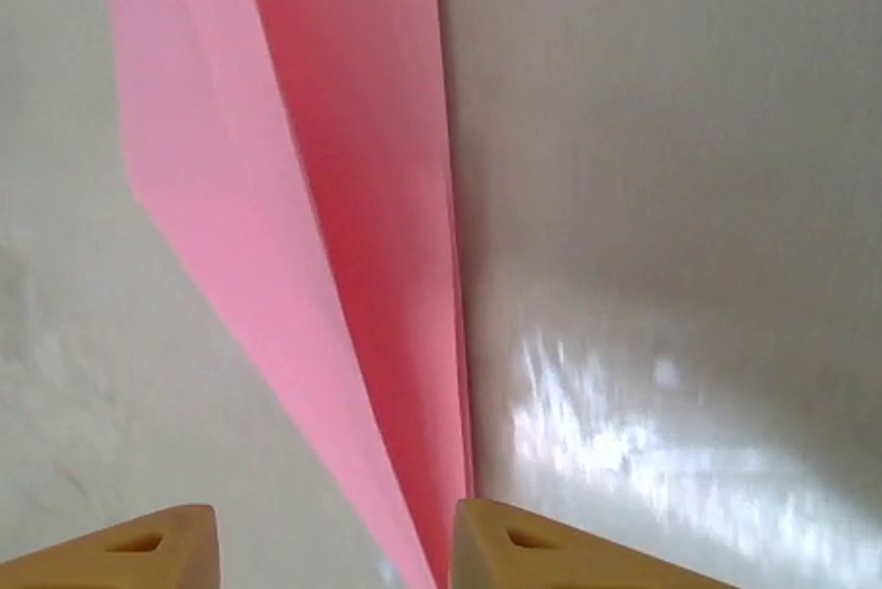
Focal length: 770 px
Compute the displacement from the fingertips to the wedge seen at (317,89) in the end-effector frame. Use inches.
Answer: left: 0.2 in, then up: 1.4 in, then forward: 3.1 in
